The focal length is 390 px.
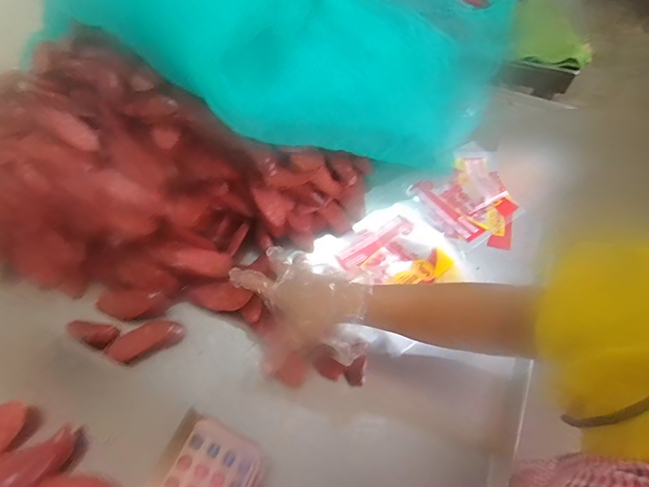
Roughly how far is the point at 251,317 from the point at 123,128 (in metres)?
0.289

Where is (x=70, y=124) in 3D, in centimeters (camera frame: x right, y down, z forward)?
(-31.9, -15.0, 48.4)

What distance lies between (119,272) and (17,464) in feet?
0.879

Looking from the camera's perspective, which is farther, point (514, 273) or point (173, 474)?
point (514, 273)

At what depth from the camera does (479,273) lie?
56.1 centimetres

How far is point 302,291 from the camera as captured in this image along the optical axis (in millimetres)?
443

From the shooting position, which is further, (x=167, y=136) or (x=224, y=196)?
(x=224, y=196)

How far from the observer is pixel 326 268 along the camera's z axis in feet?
1.581

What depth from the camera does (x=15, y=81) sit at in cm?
49.1

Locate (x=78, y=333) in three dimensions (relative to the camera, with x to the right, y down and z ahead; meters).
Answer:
(-0.329, 0.120, 0.517)

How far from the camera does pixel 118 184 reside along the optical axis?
19.31 inches

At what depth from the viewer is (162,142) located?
19.47 inches

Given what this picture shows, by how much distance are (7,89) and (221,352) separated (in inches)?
17.08

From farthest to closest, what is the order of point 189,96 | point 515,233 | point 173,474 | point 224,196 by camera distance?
point 515,233
point 224,196
point 189,96
point 173,474

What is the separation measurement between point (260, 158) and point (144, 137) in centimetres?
14.8

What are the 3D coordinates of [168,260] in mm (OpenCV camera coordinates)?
(-207, 23, 516)

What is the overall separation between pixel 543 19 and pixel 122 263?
1083 millimetres

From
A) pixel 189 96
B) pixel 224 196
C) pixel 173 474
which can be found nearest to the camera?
pixel 173 474

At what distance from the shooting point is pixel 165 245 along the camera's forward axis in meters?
0.519

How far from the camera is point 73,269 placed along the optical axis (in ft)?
1.784

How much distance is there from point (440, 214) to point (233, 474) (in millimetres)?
455

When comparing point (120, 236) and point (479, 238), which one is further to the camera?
point (479, 238)

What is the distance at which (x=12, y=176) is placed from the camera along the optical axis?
1.592 ft
